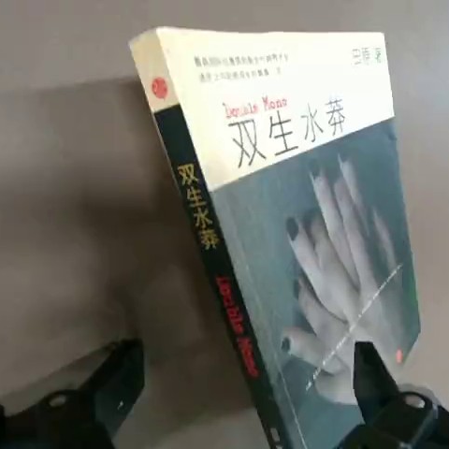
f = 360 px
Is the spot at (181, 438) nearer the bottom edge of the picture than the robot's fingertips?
yes
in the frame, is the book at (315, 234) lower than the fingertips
no
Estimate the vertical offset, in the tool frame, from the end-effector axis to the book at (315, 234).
up 4.7 cm
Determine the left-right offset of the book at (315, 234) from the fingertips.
right 2.9 cm
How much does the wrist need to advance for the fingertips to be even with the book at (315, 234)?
roughly 1.5 cm
